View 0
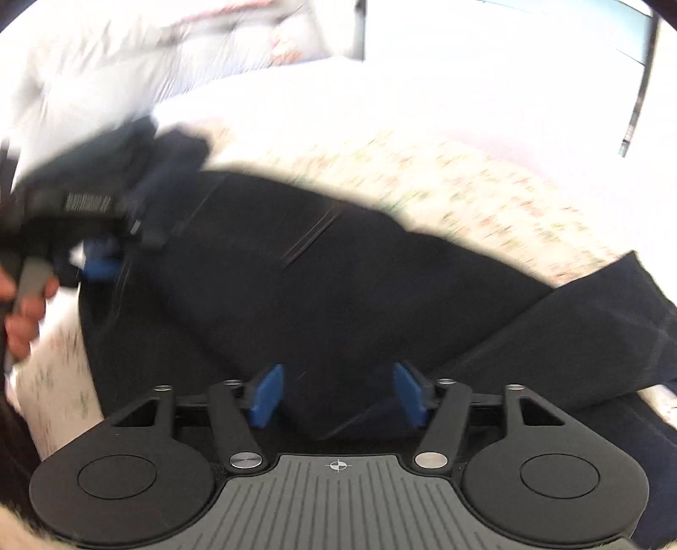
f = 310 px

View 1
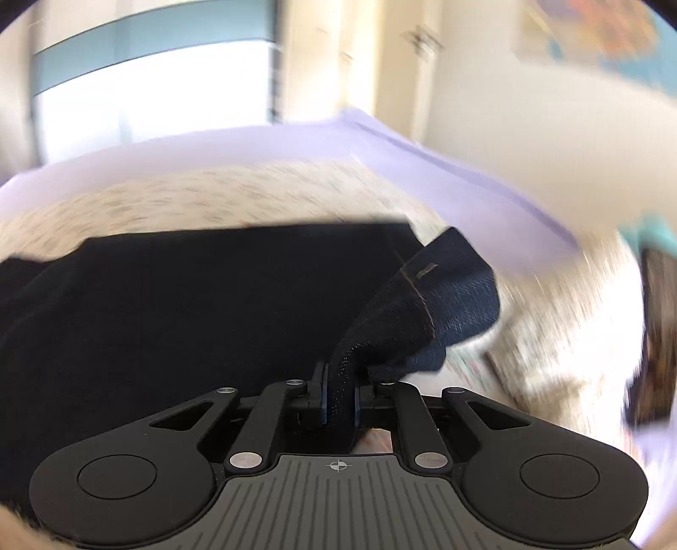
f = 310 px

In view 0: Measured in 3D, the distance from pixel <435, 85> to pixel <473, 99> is 16.4 centimetres.
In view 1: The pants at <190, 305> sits 23.6 centimetres from the camera.
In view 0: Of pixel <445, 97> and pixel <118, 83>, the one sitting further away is pixel <445, 97>.
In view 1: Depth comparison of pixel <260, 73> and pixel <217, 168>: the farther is pixel <260, 73>.
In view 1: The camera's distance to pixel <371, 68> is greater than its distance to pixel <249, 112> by 65.2 centimetres.
